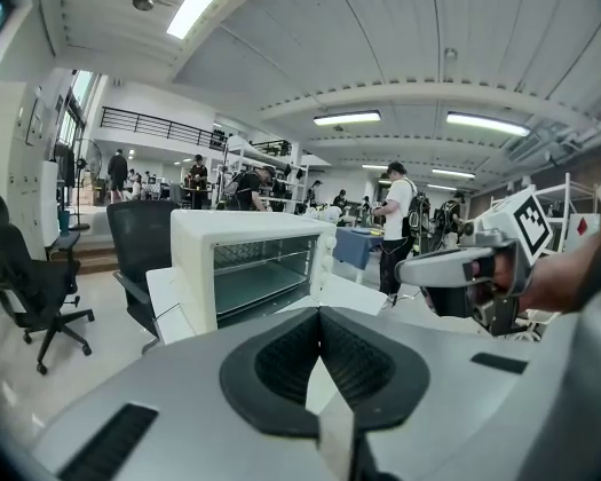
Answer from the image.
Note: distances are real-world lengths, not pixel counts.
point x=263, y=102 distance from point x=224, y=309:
3.7m
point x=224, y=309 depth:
0.3m
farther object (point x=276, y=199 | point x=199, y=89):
Point x=276, y=199
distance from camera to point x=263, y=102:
2.8m
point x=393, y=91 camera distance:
1.6m
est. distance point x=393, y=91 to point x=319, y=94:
1.2m
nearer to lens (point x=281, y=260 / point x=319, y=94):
Point x=281, y=260
